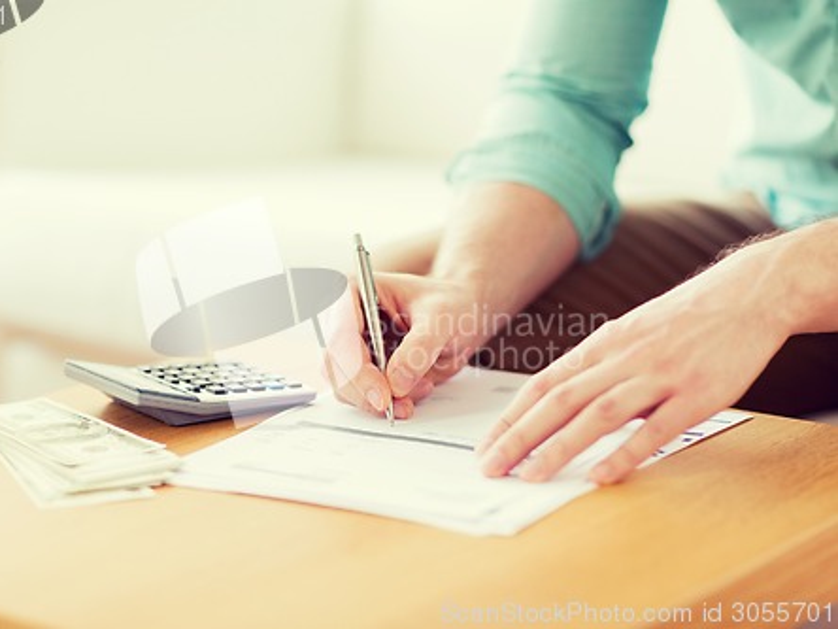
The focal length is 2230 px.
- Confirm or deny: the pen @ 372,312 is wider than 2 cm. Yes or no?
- No
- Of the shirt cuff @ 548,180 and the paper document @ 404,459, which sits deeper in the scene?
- The shirt cuff
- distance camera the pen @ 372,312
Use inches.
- About 53.2 in
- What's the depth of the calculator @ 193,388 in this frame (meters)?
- About 1.353 m
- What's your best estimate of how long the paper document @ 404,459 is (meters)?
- About 0.314 m
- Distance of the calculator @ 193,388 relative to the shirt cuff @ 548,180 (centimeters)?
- About 41.1 cm
